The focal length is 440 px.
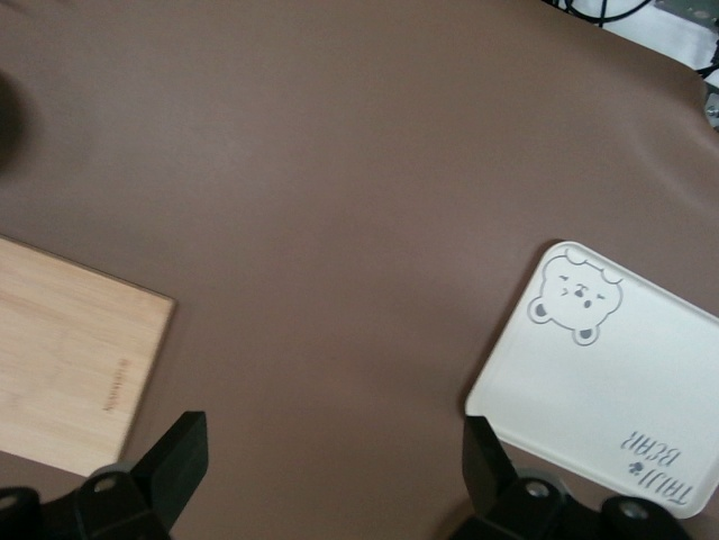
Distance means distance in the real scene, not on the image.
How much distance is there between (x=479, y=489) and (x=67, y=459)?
56.7 centimetres

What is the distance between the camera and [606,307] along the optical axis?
0.556 meters

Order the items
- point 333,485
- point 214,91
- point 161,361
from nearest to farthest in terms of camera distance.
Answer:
point 214,91, point 161,361, point 333,485

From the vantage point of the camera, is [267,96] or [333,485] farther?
[333,485]

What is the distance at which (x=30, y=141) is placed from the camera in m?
0.479

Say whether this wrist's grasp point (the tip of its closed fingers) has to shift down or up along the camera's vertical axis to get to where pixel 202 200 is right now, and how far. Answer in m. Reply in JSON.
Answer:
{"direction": "up", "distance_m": 0.148}

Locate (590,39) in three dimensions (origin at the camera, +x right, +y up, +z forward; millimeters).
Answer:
(273, 282, 517)

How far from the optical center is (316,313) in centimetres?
53.0

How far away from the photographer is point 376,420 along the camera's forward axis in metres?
0.553

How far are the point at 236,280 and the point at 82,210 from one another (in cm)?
18.9

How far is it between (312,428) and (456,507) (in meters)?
0.224

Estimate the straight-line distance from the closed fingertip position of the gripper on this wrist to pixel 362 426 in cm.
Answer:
41.0

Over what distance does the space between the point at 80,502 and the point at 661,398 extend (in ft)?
2.226

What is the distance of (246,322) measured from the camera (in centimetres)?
52.4

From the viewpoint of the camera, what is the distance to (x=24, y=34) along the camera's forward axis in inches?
18.35

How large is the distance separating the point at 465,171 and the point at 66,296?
1.589 feet

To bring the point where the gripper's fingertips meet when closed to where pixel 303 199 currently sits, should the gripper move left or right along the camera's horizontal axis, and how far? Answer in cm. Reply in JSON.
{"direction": "left", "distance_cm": 5.9}

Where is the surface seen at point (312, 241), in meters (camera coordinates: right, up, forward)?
(-0.060, 0.040, 0.519)

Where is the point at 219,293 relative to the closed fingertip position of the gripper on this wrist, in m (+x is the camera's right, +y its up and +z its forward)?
(-0.160, 0.041, 0.352)

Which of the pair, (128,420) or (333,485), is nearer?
(128,420)

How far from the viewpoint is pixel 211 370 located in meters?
0.527

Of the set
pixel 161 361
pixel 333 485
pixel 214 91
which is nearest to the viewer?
pixel 214 91

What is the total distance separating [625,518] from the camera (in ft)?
0.306

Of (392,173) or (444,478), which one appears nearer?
(392,173)

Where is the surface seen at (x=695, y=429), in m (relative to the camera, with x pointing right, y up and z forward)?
(0.455, -0.211, 0.590)

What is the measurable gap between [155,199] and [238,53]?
0.190m

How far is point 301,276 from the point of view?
1.717 ft
